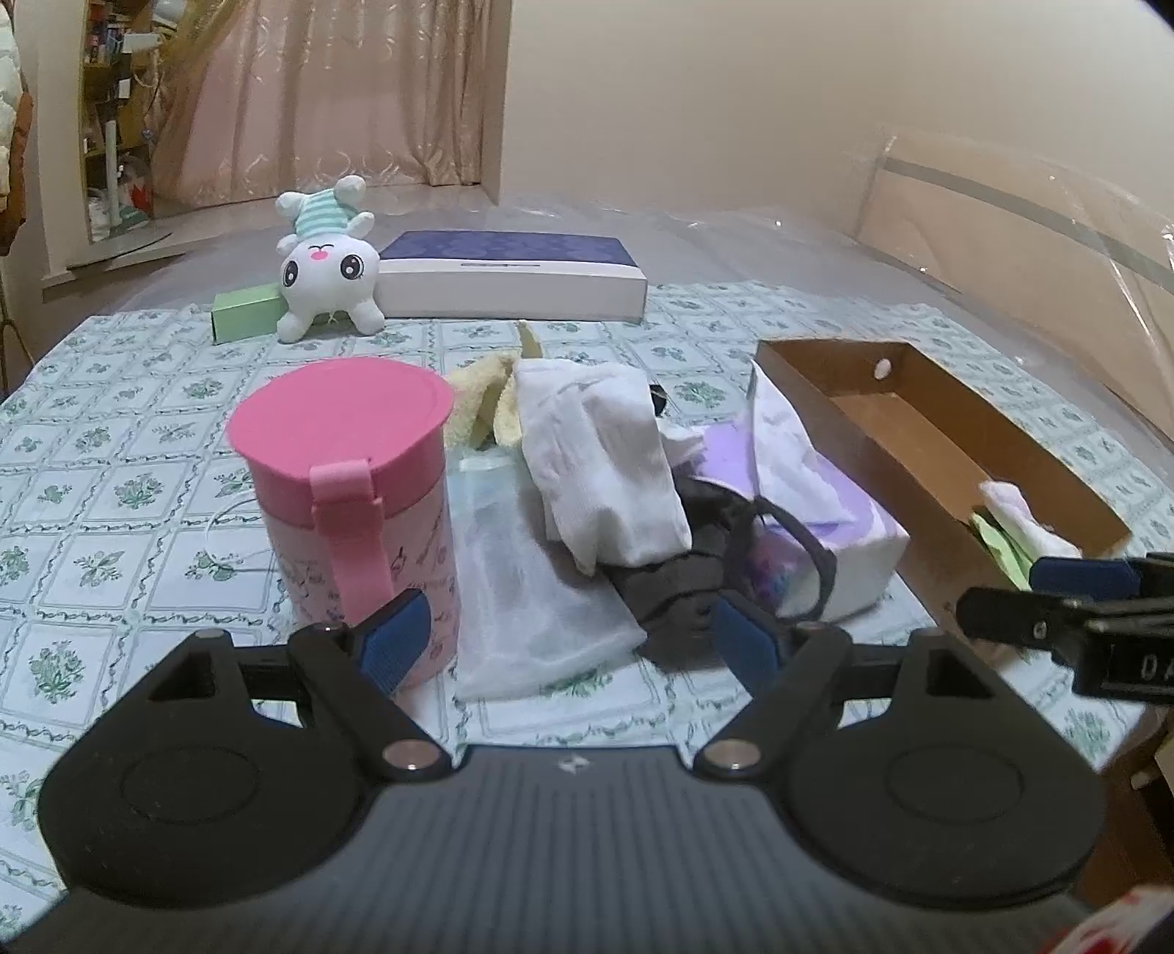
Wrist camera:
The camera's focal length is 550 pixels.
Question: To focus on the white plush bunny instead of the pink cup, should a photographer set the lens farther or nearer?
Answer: Farther

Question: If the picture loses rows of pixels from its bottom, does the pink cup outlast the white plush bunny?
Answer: No

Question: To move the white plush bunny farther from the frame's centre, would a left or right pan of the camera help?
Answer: Right

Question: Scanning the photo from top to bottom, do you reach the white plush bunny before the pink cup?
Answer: Yes

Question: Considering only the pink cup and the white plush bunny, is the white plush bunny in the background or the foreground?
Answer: The background

